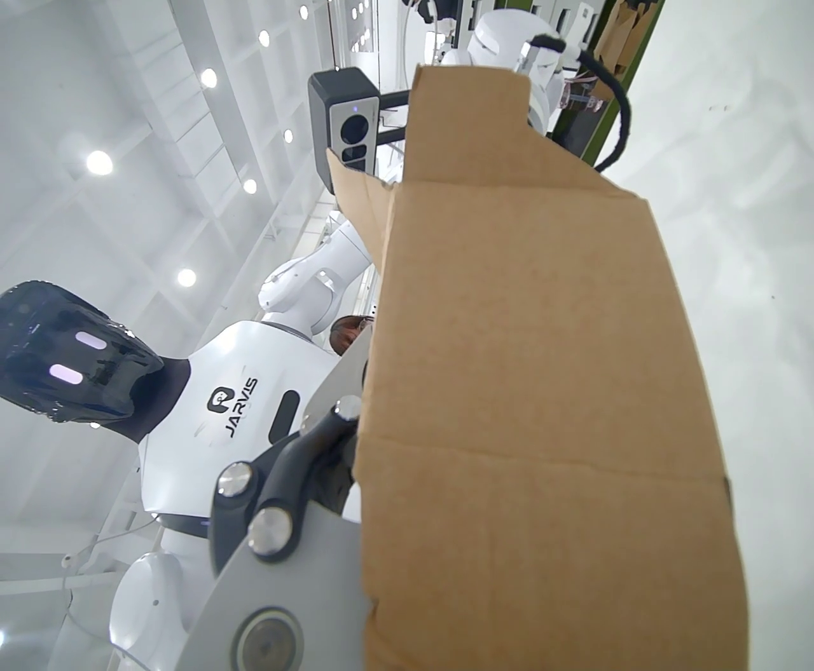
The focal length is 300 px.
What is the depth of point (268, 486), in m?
0.062
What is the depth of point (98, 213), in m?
3.274
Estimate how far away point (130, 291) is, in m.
3.730
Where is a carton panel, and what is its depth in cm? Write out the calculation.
Location: (540, 381)
Edge pixels: (365, 384), (699, 360)
Size in pixels = √((699 − 365)² + (384 − 360)²) = 335 px
True size ≈ 7.0 cm
Depth = focal length × true size ÷ size in pixels = 300 × 7.0 ÷ 335 = 6.3 cm
